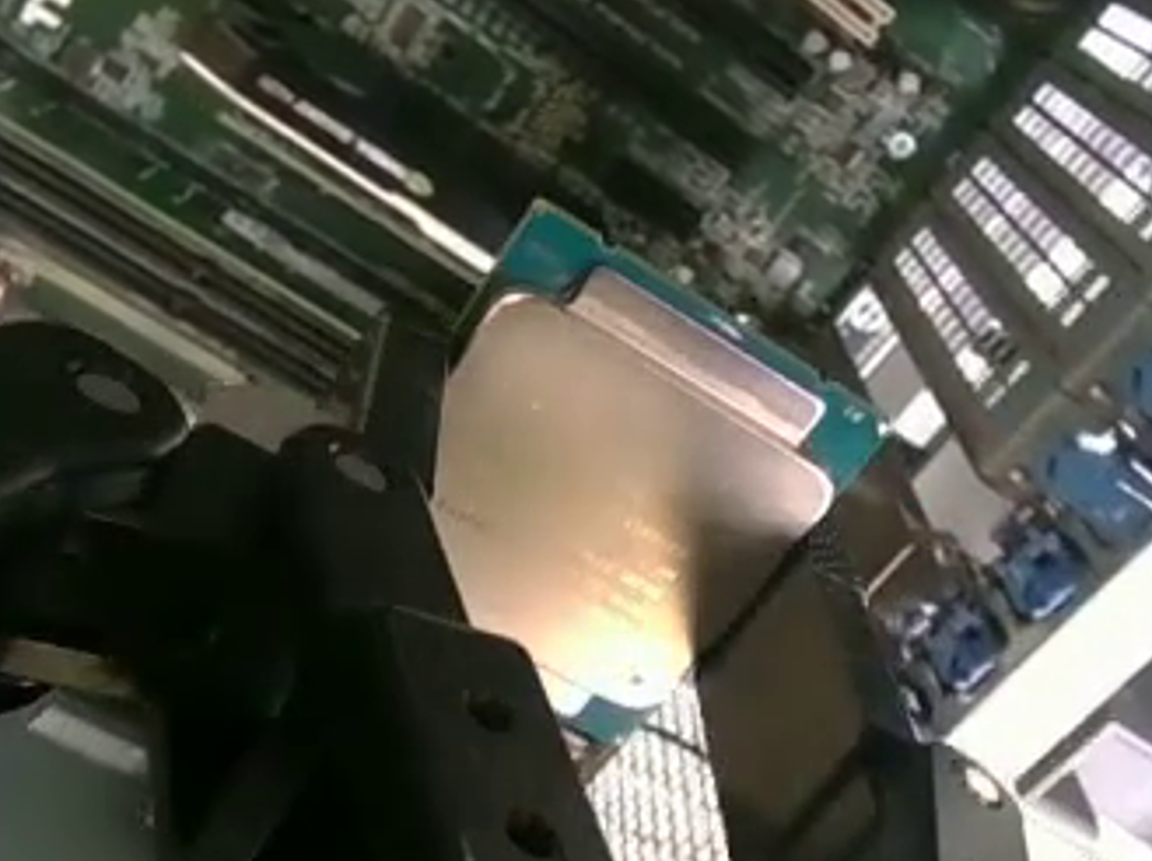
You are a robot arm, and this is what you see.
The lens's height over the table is 33 centimeters.
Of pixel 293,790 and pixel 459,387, pixel 459,387 is lower.
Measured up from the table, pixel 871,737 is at 24 centimeters.
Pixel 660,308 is 21 centimeters above the table.
